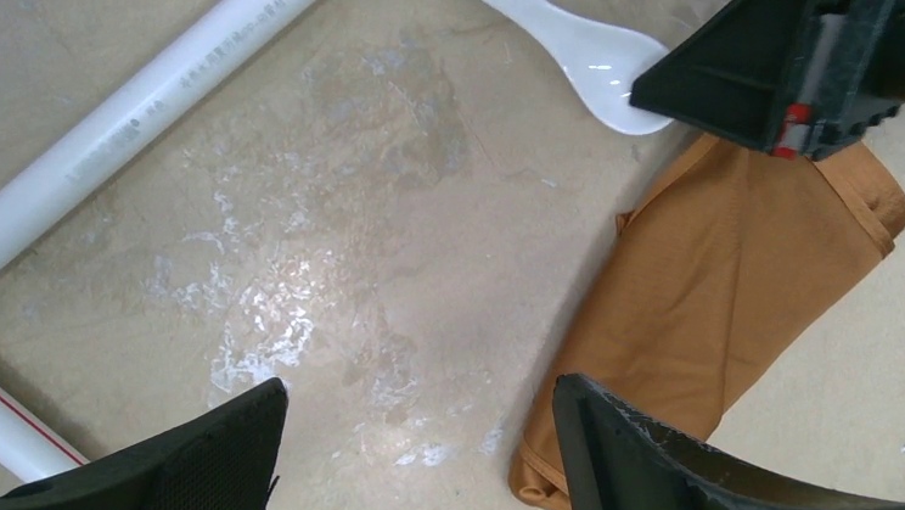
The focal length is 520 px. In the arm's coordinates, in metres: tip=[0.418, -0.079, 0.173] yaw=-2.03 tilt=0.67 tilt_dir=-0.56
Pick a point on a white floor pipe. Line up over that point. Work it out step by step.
White floor pipe: pixel (241, 23)
Going straight down, the gripper lands at: (418, 294)
Gap right in the image ≈ -0.082 m
Gap up in the image ≈ 0.134 m
Image right, in the arm's axes = (cos(yaw), sin(yaw)) = (cos(-2.03), sin(-2.03)) = (-0.443, -0.896)
Image up, in the arm's axes = (-sin(yaw), cos(yaw)) = (0.896, -0.443)
Move = gap right × image right + gap up × image up = -0.082 × (-0.443, -0.896) + 0.134 × (0.896, -0.443) = (0.156, 0.014) m
Goal = tip + move = (0.418, -0.079) + (0.156, 0.014) = (0.574, -0.065) m
Distance to move = √(0.156² + 0.014²) = 0.157 m
Lined up to begin with (within 0.02 m)? 0.157 ≥ 0.02, so no
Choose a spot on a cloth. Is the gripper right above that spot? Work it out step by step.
Cloth: pixel (757, 231)
Going straight down, the gripper lands at: (418, 294)
Gap right in the image ≈ 0.192 m
Gap up in the image ≈ 0.038 m
Image right, in the arm's axes = (cos(yaw), sin(yaw)) = (cos(-2.03), sin(-2.03)) = (-0.443, -0.896)
Image up, in the arm's axes = (-sin(yaw), cos(yaw)) = (0.896, -0.443)
Move = gap right × image right + gap up × image up = 0.192 × (-0.443, -0.896) + 0.038 × (0.896, -0.443) = (-0.051, -0.189) m
Goal = tip + move = (0.418, -0.079) + (-0.051, -0.189) = (0.367, -0.268) m
Distance to move = √((-0.051)² + (-0.189)²) = 0.196 m
Lined up (within 0.02 m)? 0.196 ≥ 0.02, so no
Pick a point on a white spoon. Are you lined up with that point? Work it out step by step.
White spoon: pixel (603, 54)
Going straight down, the gripper lands at: (418, 294)
Gap right in the image ≈ 0.090 m
Gap up in the image ≈ 0.123 m
Image right, in the arm's axes = (cos(yaw), sin(yaw)) = (cos(-2.03), sin(-2.03)) = (-0.443, -0.896)
Image up, in the arm's axes = (-sin(yaw), cos(yaw)) = (0.896, -0.443)
Move = gap right × image right + gap up × image up = 0.090 × (-0.443, -0.896) + 0.123 × (0.896, -0.443) = (0.070, -0.135) m
Goal = tip + move = (0.418, -0.079) + (0.070, -0.135) = (0.488, -0.214) m
Distance to move = √(0.070² + (-0.135)²) = 0.152 m
Lined up (within 0.02 m)? 0.152 ≥ 0.02, so no
